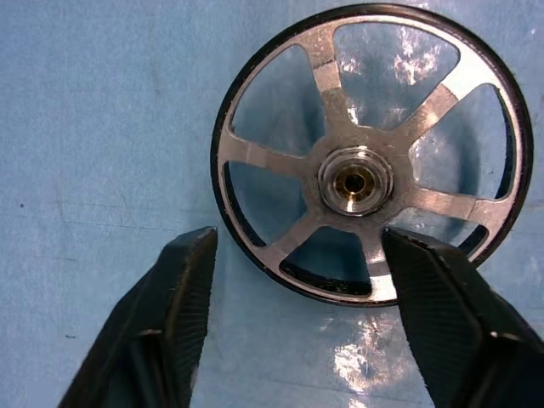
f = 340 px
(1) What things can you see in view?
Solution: A metal spoked wheel with a black rim on a blue surface, and my two black gripper fingers.
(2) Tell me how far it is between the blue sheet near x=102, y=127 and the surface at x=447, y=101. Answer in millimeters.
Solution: ~127mm
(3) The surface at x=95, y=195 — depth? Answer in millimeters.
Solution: ~142mm
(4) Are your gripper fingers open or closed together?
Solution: Open, spread apart
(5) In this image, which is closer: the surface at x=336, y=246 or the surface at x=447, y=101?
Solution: the surface at x=447, y=101
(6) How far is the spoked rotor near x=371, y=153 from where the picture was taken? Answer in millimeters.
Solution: ~94mm
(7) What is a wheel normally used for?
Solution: Rolling or turning to move something
